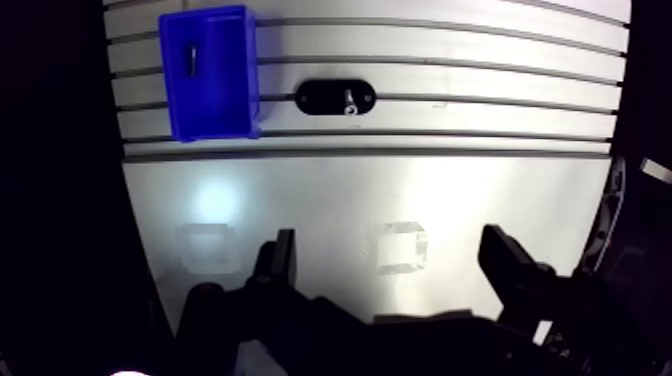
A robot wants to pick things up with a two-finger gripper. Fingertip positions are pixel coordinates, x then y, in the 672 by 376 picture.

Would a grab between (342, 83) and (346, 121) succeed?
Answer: Yes

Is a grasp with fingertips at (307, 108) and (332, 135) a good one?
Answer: No

